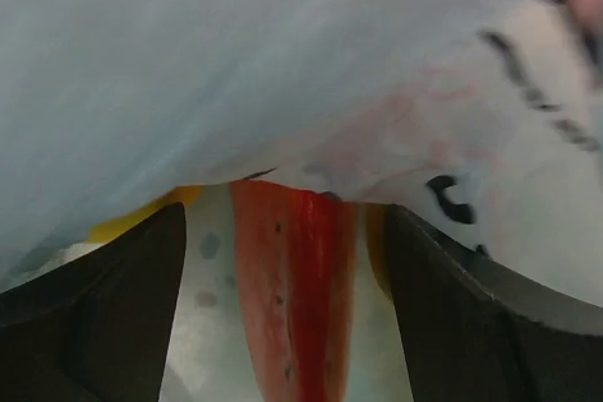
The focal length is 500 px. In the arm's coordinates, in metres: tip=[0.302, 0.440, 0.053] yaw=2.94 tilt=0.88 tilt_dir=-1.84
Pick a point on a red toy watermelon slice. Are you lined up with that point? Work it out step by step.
Red toy watermelon slice: at (298, 355)
Going straight down, the gripper lands at: (284, 217)
Offset right in the picture ≈ 0.003 m
Offset up in the picture ≈ -0.037 m
Picture right, in the arm's axes = (cos(yaw), sin(yaw)) = (cos(2.94), sin(2.94)) = (-0.980, 0.200)
Picture up, in the arm's axes = (-sin(yaw), cos(yaw)) = (-0.200, -0.980)
Move = offset right · picture right + offset up · picture up = 0.003 · (-0.980, 0.200) + (-0.037) · (-0.200, -0.980) = (0.004, 0.037) m
Goal = tip + move = (0.302, 0.440) + (0.004, 0.037) = (0.306, 0.477) m
Distance to move = √(0.004² + 0.037²) = 0.037 m
Lined up (within 0.02 m)? 0.037 ≥ 0.02, so no
